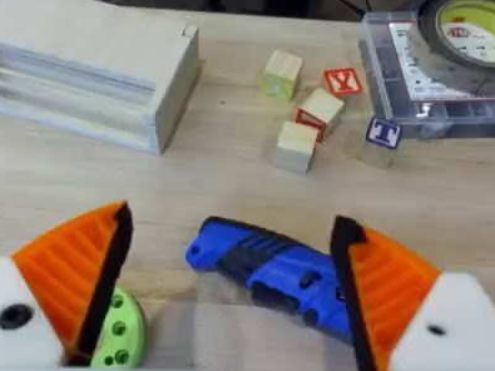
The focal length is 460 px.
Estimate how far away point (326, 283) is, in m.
0.312
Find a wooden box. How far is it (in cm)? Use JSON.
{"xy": [84, 68], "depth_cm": 38.5}
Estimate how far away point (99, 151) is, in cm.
40.8
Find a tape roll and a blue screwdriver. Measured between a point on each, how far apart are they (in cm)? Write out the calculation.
Tape roll: pixel (473, 53), depth ≈ 42.6 cm
Blue screwdriver: pixel (272, 268), depth ≈ 32.1 cm
Gap in the image plane ≈ 27.0 cm
Depth gap = 42.6 - 32.1 = 10.5 cm
Distance = sqrt(gap in the image plane^2 + depth gap^2) = sqrt(27.0^2 + 10.5^2) = 29.0 cm
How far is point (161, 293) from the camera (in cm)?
34.8
